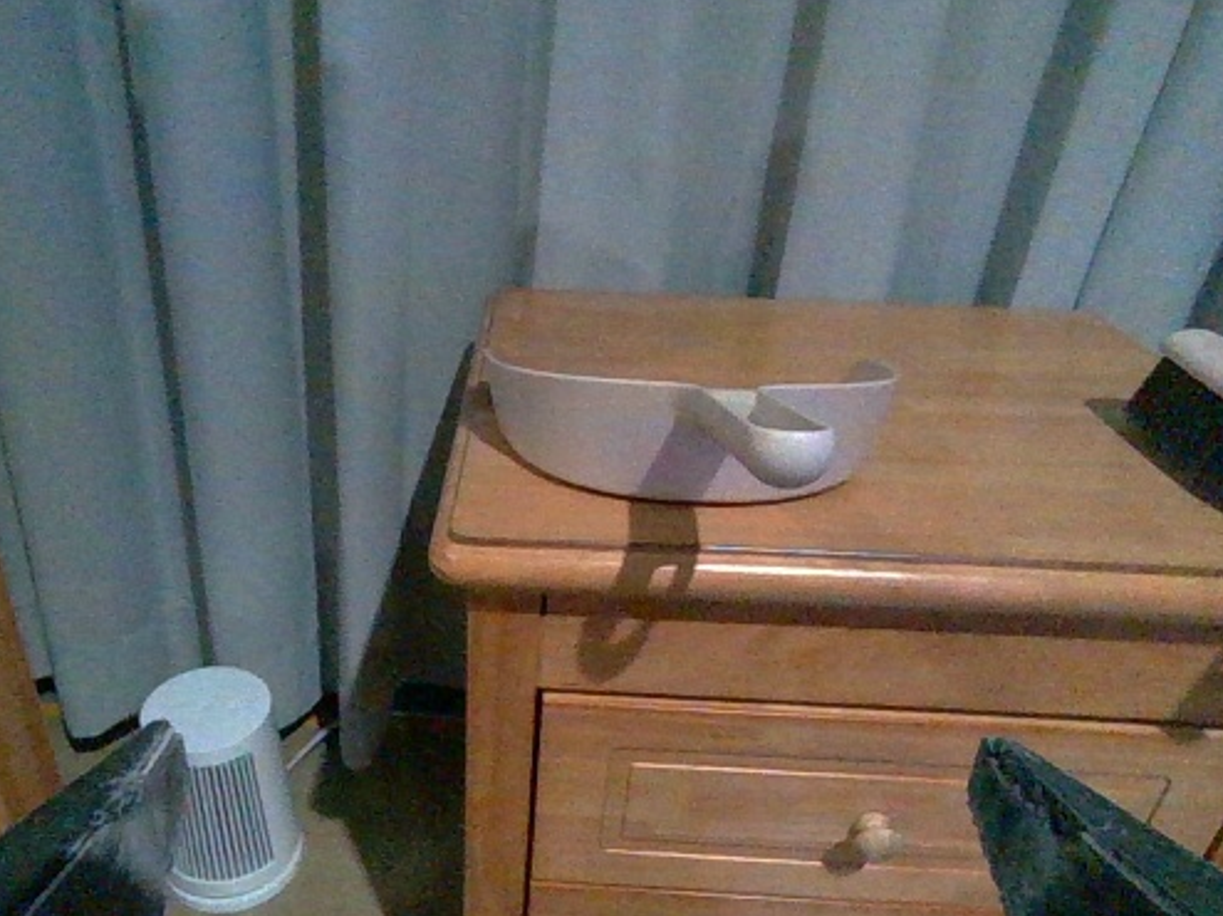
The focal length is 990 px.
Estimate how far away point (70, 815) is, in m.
0.09
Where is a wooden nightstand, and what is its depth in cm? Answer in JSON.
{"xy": [734, 704], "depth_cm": 50.7}
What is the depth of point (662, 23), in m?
0.67
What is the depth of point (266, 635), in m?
0.93
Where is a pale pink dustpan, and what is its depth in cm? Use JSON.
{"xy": [647, 439], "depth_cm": 46.0}
